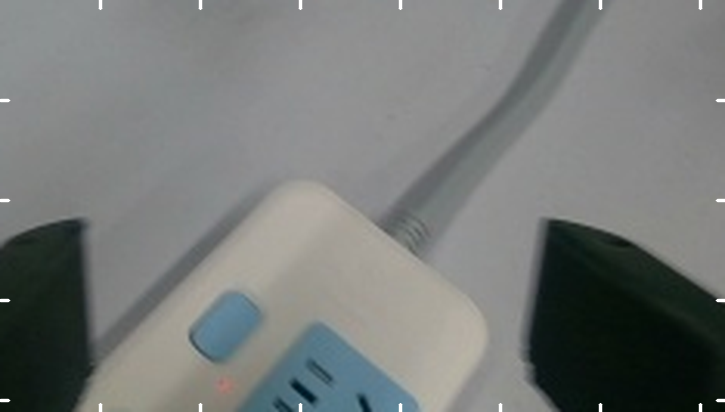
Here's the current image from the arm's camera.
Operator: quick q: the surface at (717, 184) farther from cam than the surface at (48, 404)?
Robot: yes
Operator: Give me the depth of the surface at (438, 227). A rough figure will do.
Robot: 9 in
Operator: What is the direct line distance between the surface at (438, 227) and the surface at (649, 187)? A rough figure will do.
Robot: 3 in
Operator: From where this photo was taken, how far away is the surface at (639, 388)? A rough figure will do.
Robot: 3 in
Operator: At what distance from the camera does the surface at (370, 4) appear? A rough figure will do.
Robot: 11 in
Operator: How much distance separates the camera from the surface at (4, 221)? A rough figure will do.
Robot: 7 in
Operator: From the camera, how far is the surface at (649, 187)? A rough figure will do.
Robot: 10 in
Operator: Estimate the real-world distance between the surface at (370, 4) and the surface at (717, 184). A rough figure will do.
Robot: 6 in
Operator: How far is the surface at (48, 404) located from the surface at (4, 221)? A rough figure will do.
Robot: 5 in
